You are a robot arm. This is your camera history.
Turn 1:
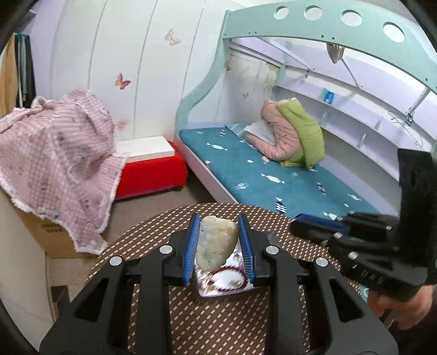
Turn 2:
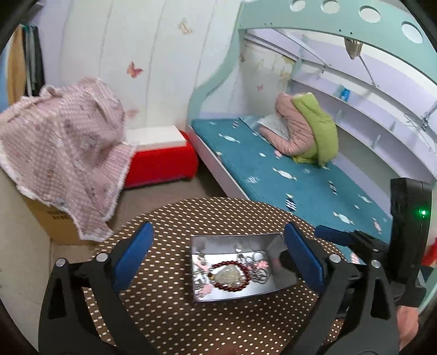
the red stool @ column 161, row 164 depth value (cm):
118.3
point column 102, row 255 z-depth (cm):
6.4
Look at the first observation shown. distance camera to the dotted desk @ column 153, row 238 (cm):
28.8
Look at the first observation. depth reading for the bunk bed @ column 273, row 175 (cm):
115.2
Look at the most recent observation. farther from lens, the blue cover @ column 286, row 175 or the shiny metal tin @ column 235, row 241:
blue cover
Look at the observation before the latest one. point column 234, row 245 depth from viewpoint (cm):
11.7
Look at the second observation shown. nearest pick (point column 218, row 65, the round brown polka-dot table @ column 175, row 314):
round brown polka-dot table @ column 175, row 314
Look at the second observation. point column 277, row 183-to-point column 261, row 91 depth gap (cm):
62.1
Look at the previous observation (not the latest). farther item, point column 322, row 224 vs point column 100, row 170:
point column 100, row 170
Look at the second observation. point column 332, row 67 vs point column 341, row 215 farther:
point column 332, row 67
